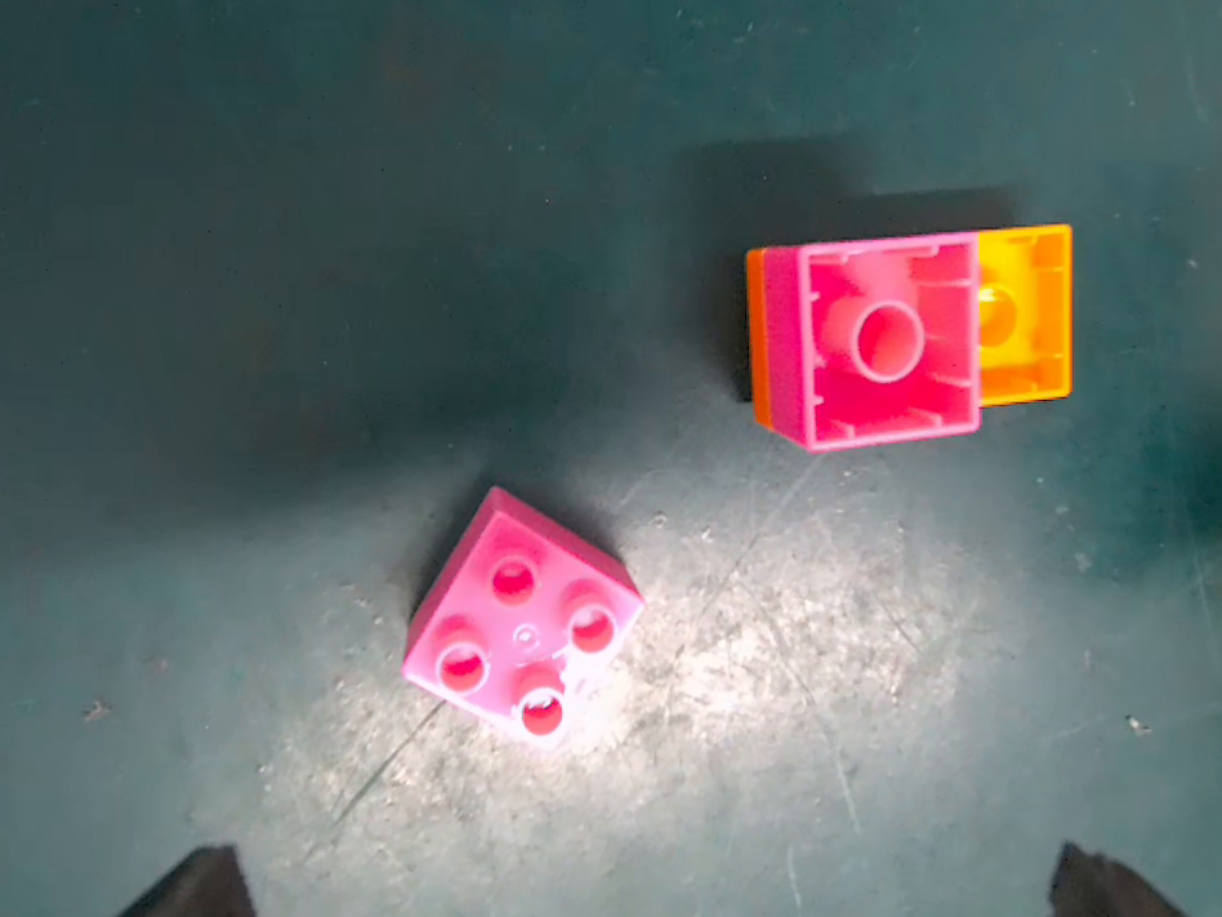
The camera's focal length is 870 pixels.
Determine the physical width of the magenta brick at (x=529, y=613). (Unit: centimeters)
Approximately 3.2 cm.
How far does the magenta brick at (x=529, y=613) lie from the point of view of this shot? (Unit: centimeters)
The depth is 14.8 cm.
